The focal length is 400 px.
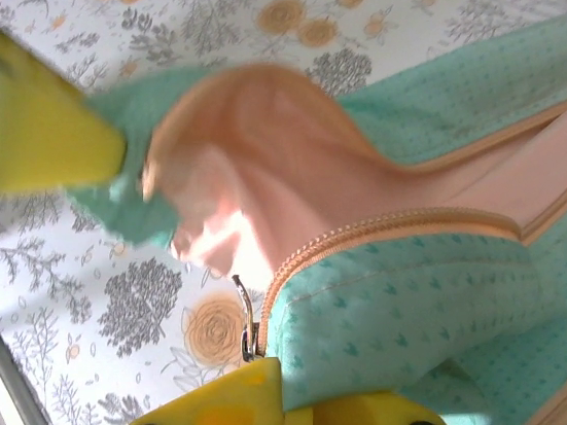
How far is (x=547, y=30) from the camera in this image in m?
0.210

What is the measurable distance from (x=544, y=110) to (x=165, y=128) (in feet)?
0.649

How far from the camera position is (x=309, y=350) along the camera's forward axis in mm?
69

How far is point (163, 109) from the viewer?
0.413 feet

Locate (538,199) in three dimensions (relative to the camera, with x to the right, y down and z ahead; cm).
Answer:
(12.2, -0.6, 19.2)

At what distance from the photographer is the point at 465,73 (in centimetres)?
21.8

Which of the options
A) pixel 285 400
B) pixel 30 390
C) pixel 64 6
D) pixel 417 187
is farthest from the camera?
pixel 64 6

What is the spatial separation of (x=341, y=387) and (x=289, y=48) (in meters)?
0.290

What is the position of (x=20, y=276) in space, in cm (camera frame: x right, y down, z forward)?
(-19.6, 4.7, 29.2)

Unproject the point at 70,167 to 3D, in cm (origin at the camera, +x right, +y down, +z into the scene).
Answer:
(-6.2, -1.3, 11.5)

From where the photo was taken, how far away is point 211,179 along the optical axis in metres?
0.147

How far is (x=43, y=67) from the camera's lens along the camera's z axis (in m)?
0.136

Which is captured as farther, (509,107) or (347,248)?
(509,107)

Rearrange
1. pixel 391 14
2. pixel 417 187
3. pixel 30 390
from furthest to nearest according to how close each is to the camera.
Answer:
pixel 391 14, pixel 30 390, pixel 417 187

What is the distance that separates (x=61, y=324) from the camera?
0.265 metres

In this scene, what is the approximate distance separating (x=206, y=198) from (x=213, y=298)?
111mm

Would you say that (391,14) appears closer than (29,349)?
No

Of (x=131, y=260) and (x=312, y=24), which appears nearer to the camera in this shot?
(x=131, y=260)

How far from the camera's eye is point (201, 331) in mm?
236

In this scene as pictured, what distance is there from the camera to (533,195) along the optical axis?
19.4 centimetres

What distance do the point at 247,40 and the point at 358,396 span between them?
1.029 ft

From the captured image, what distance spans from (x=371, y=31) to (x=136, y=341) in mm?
268

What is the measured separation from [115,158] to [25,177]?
0.026m
